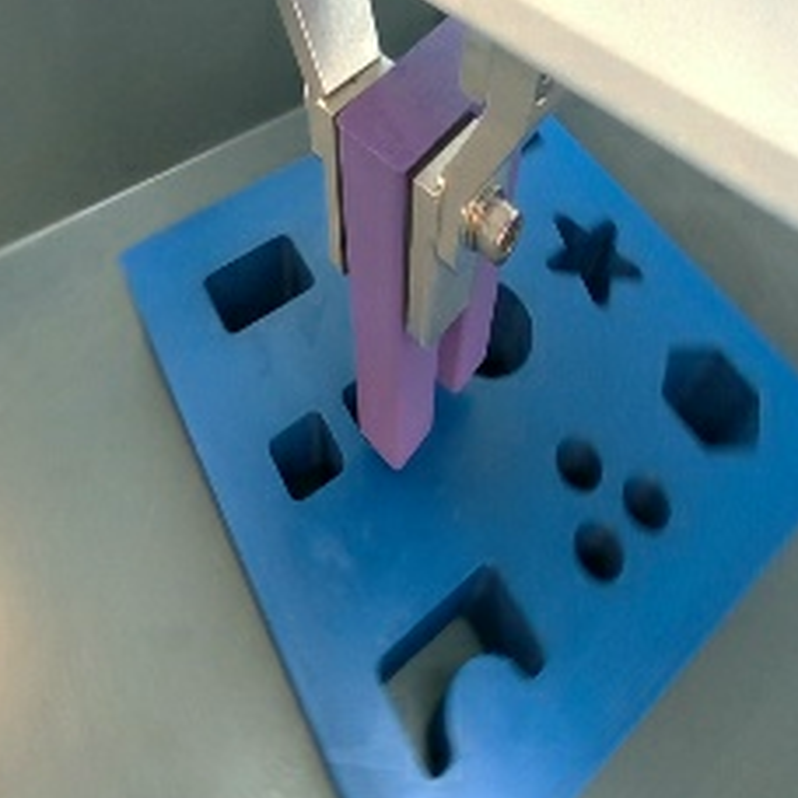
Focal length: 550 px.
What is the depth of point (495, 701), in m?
0.17
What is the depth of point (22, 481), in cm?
24.9
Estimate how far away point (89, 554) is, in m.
0.24
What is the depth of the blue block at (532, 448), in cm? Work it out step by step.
Actual span: about 23.4 cm
Edge pixels: (247, 570), (769, 347)
Apparent span = sqrt((769 - 247)^2 + (570 - 347)^2) = 568 px
Distance = focal length * actual span / apparent span = 550 * 23.4 / 568 = 22.7 cm
